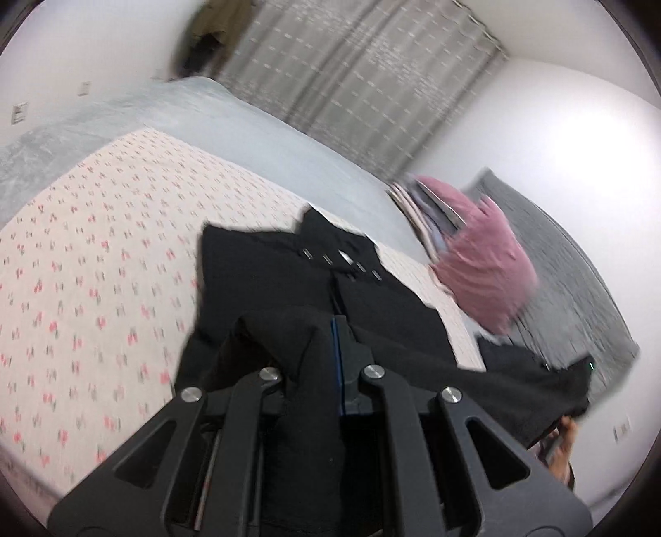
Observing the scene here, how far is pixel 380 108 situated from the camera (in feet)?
6.921

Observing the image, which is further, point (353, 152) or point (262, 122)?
point (353, 152)

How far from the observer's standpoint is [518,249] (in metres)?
0.787

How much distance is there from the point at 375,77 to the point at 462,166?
1176 mm

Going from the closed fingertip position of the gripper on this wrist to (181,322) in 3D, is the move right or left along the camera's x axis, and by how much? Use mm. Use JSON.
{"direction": "left", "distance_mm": 175}

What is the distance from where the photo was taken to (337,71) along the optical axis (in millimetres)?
1800

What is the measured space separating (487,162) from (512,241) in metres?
1.413

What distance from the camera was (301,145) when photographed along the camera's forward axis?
3.697 feet

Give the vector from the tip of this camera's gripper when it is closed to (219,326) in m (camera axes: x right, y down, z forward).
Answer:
(-0.124, 0.035, 0.149)

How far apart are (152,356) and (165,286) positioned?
0.332 ft

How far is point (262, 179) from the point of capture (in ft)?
2.130

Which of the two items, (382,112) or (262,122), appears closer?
(262,122)

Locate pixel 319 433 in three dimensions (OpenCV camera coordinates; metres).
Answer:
(-0.001, 0.053, 0.069)

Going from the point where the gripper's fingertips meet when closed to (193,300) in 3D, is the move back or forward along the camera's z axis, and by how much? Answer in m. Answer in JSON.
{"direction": "forward", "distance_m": 0.173}

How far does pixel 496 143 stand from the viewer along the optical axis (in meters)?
1.677

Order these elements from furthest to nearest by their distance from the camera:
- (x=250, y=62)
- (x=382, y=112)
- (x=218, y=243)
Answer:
(x=382, y=112) → (x=250, y=62) → (x=218, y=243)

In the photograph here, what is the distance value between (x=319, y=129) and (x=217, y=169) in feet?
6.570

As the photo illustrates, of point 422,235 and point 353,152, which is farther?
point 353,152

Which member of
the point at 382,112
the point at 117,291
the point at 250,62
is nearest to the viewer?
the point at 117,291

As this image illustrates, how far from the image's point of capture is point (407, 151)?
2425 mm

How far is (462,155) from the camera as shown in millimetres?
1986

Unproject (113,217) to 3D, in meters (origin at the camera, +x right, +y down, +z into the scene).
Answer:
(-0.320, -0.076, 0.283)

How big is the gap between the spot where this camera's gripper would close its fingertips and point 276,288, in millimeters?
256

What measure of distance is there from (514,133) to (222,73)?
99.85 inches

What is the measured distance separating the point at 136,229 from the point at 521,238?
1.721 meters

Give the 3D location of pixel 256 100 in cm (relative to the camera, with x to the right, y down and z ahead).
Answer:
(-59.0, -146.3, 181.8)

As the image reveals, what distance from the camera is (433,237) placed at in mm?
1112
